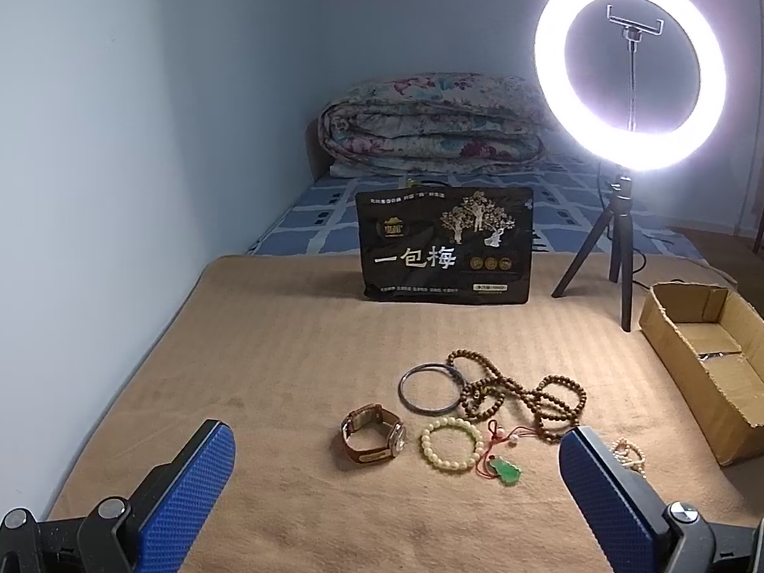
With col = 1 - int(2 * x / width), which index would the cardboard box at pixel (691, 328) get, column 0 or column 1? column 0
Would it be wrong to call the brown-strap watch the smaller one compared with the black snack bag at pixel (428, 244)? no
If told to leave out the narrower object, which of the black snack bag at pixel (428, 244) or the brown-strap watch would you keep? the black snack bag
